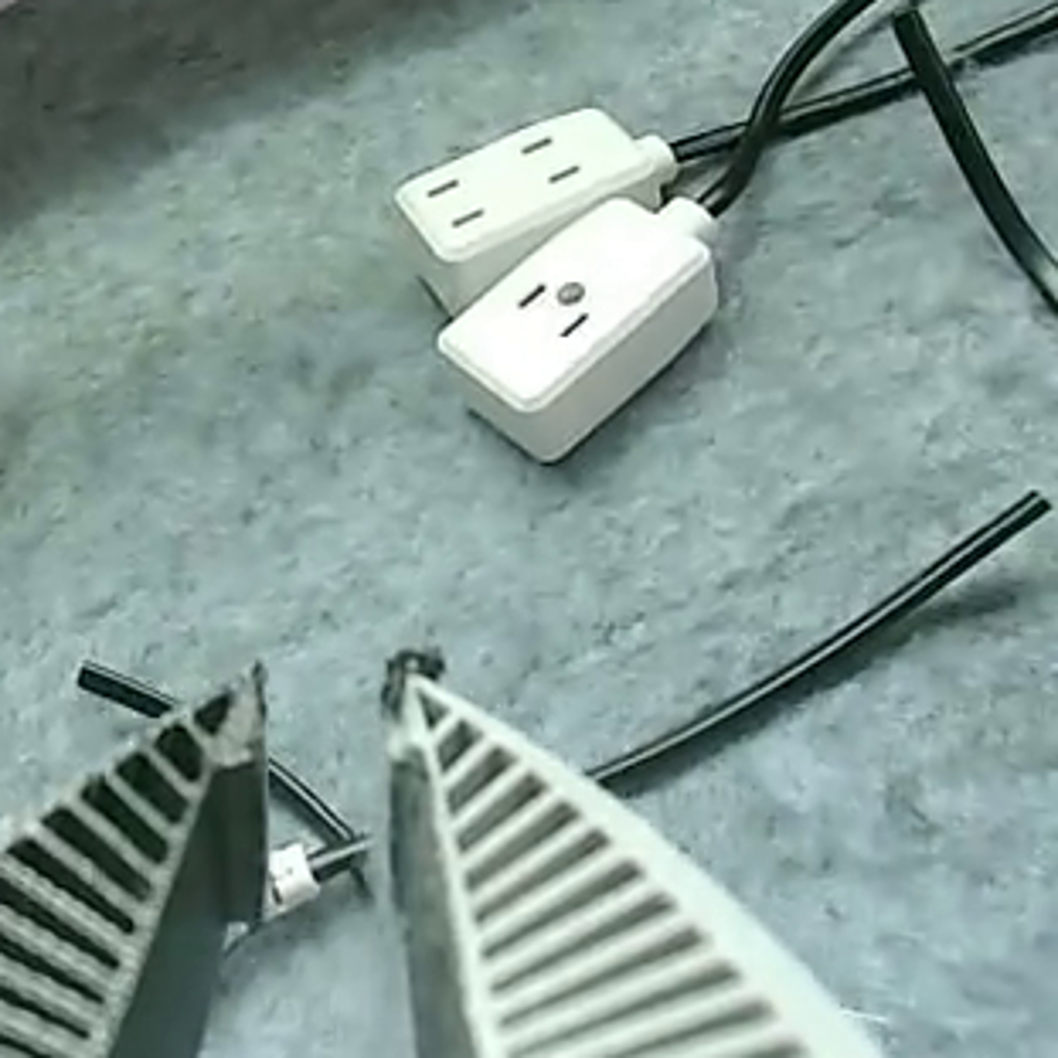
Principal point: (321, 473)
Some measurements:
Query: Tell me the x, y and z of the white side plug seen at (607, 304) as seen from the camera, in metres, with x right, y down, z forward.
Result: 0.053, -0.031, 0.283
